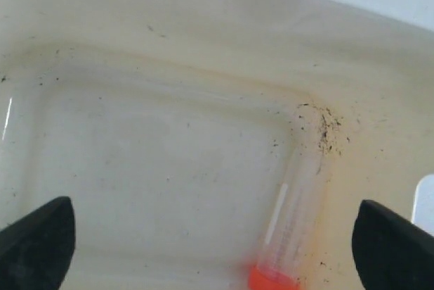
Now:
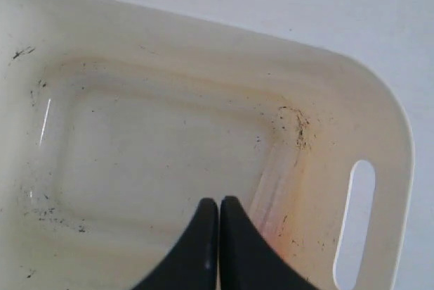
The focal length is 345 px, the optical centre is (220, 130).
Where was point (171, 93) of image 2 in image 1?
[170, 89]
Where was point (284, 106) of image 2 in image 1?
[306, 104]
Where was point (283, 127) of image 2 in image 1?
[302, 128]
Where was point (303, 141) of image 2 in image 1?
[328, 144]
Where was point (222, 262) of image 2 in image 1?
on the gripper
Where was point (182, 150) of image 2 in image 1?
[185, 159]
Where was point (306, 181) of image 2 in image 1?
[334, 192]
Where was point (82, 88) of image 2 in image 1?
[55, 83]
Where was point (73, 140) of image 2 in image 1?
[44, 150]
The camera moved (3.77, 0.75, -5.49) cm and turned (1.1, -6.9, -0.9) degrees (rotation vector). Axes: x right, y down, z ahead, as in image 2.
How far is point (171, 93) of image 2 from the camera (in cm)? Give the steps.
In image 1: (170, 89)
Lens distortion: small
With the camera's turn undone = (170, 89) rotated by (-1.1, 6.9, 0.9) degrees = (213, 96)
Shift in x = 213 - 171 = 42 px
Pixels from centre = 213 - 220 = -7 px
Depth = (focal length * move right - pixels from centre * move ahead) / shift = (345 * 3.77 - (-7) * (-5.49)) / 42 = (1300.65 - 38.43) / 42 = 1262.22 / 42 = 30.1 cm
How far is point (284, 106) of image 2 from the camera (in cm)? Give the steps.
In image 1: (306, 104)
Lens distortion: small
With the camera's turn undone = (306, 104) rotated by (-1.1, 6.9, 0.9) degrees = (352, 112)
Shift in x = 352 - 284 = 68 px
Pixels from centre = 352 - 220 = 132 px
Depth = (focal length * move right - pixels from centre * move ahead) / shift = (345 * 3.77 - 132 * (-5.49)) / 68 = (1300.65 - (-724.68)) / 68 = 2025.33 / 68 = 29.8 cm
